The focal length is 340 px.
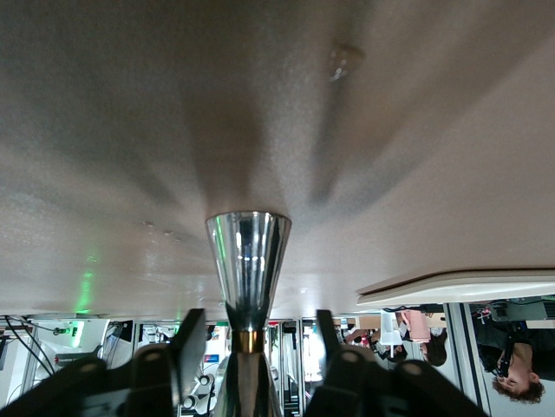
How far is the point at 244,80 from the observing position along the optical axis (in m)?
0.067

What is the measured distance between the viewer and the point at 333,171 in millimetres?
107

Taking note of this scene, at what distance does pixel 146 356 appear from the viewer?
0.114 metres

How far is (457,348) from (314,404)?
0.758 m

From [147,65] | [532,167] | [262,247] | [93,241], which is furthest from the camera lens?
[93,241]

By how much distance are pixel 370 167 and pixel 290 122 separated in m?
0.037

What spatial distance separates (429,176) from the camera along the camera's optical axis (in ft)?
0.372

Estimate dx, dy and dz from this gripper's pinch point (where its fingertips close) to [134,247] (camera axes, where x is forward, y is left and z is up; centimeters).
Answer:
(3.3, 7.5, 4.2)

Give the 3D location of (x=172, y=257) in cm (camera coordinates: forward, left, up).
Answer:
(22.7, 7.3, -3.1)

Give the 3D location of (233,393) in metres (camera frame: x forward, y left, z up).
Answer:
(0.130, 0.018, -0.071)

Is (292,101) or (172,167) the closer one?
(292,101)

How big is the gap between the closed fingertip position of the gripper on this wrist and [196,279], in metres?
0.185

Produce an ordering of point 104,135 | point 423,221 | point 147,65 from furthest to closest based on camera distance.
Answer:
point 423,221 → point 104,135 → point 147,65

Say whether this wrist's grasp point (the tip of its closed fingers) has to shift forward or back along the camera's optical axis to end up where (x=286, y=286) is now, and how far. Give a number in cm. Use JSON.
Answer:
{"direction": "forward", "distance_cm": 23.8}

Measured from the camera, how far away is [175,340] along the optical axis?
0.128m

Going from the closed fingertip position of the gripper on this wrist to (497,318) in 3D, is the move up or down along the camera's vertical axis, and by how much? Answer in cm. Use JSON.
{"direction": "down", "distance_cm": 17.1}

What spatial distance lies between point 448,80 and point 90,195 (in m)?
0.118

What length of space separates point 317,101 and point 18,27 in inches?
2.13

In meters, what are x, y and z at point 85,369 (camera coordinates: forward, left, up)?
(0.105, 0.061, -0.050)

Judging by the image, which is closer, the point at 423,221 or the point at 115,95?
the point at 115,95

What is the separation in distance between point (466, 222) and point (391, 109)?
0.381ft

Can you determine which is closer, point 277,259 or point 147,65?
point 147,65

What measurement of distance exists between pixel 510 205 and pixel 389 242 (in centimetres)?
7.2

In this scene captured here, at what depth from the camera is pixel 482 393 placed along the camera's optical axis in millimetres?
665

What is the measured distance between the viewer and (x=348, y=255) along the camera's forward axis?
0.239m

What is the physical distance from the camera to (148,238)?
181 mm

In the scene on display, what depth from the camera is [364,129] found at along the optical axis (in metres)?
0.085
